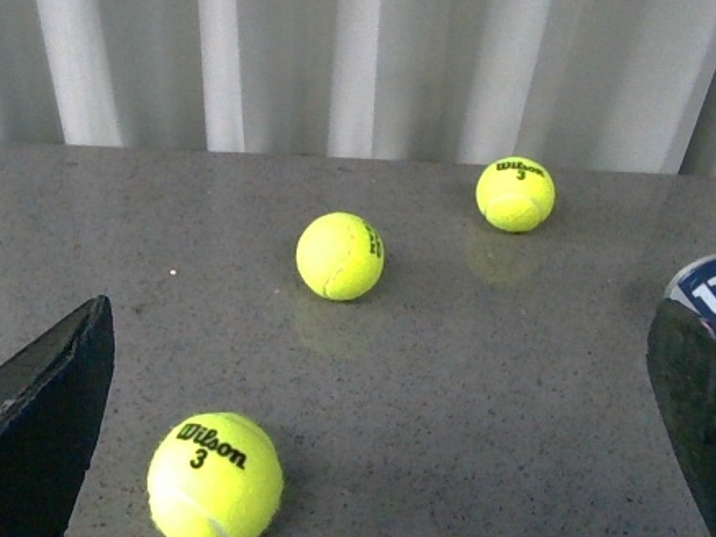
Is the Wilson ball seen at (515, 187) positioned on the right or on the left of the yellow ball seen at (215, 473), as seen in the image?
right
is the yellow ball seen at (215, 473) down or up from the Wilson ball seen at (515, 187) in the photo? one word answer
down
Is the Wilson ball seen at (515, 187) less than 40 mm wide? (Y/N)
N
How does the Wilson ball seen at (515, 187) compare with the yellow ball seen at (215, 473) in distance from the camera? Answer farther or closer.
farther
